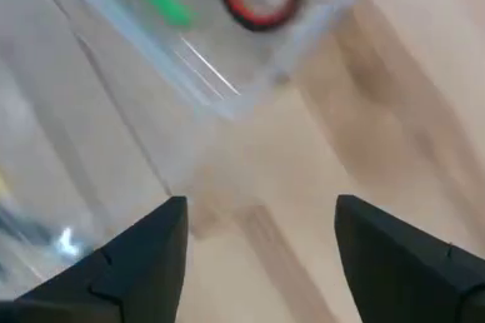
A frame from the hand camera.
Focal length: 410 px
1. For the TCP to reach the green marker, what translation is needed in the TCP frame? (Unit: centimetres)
Move 4.0 cm left, 4.7 cm up and 13.3 cm forward.
